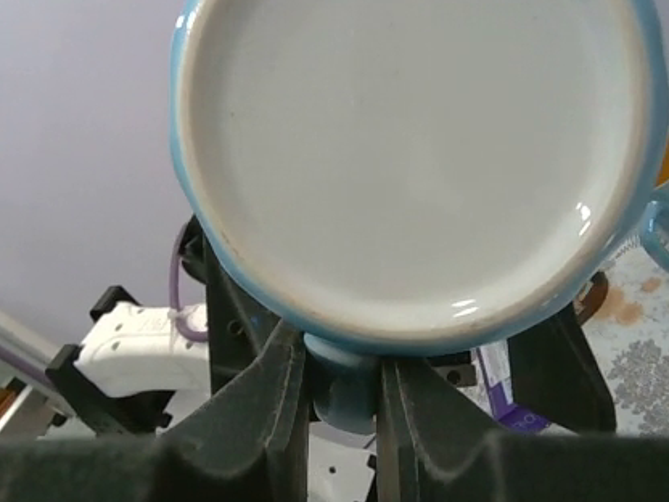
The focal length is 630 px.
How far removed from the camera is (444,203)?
0.309 ft

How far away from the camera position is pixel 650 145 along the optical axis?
3.51 inches

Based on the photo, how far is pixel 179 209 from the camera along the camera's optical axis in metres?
0.81

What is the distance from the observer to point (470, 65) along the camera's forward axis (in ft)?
0.29

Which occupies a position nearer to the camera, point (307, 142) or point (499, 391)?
point (307, 142)

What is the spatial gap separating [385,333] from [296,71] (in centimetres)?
4.2

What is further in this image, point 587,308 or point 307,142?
point 587,308

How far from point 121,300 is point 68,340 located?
358 millimetres

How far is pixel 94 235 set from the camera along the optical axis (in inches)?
31.79

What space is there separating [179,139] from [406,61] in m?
0.04

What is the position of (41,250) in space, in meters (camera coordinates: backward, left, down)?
(-0.809, 0.372, -0.001)

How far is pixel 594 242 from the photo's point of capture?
9.2 centimetres

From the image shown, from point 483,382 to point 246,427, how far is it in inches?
28.33

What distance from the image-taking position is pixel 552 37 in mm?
87

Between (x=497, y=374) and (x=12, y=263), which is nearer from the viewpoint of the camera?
(x=497, y=374)

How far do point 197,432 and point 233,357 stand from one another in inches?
12.89

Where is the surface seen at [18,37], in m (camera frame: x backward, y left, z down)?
(-0.732, 0.365, -0.246)

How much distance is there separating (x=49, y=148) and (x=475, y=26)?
0.78 meters

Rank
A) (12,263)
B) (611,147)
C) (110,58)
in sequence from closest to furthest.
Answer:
(611,147) → (110,58) → (12,263)

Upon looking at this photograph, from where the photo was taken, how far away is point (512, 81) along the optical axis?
88 mm

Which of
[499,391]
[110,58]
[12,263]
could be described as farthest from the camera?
[12,263]

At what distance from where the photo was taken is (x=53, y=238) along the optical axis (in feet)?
2.64

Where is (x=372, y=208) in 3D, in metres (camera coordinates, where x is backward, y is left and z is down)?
(-0.096, -0.006, -0.006)
